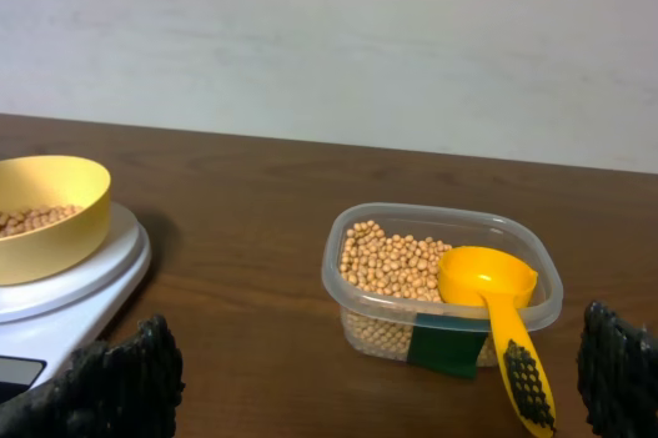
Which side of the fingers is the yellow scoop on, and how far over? 3.0 in to the right
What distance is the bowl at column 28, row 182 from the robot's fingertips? roughly 14.3 in
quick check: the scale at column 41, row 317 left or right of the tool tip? left
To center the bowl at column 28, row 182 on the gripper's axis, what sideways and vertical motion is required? 10.9 in to the left, then 1.7 in down
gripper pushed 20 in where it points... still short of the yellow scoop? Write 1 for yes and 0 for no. 0
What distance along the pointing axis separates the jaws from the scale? roughly 5.6 in
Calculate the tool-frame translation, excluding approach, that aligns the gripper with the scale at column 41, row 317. 8.7 in to the left, then 4.2 in down
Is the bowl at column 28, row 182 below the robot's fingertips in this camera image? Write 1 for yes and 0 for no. 0
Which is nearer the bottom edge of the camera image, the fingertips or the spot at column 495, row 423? the spot at column 495, row 423
